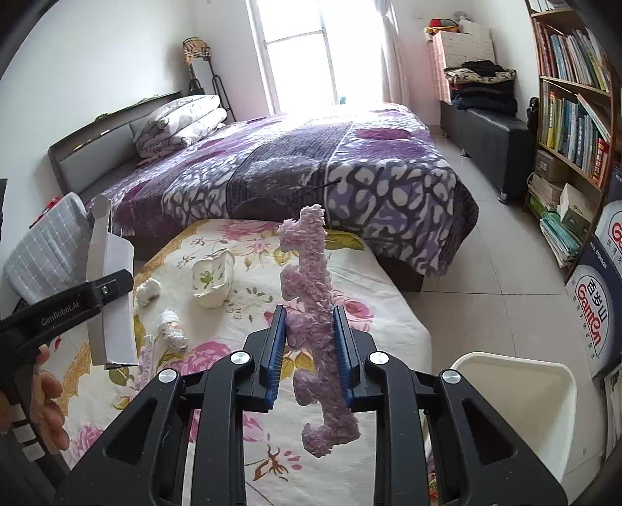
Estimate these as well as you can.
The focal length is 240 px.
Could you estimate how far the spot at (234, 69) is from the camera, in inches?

About 78.4 in from the camera.

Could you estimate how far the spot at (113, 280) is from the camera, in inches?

About 5.0 in from the camera.

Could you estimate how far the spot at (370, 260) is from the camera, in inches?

About 16.9 in from the camera.

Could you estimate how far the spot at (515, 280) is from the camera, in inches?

About 22.2 in from the camera.

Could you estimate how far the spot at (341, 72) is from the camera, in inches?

About 74.9 in from the camera.

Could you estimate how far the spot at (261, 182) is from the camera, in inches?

About 21.2 in from the camera.

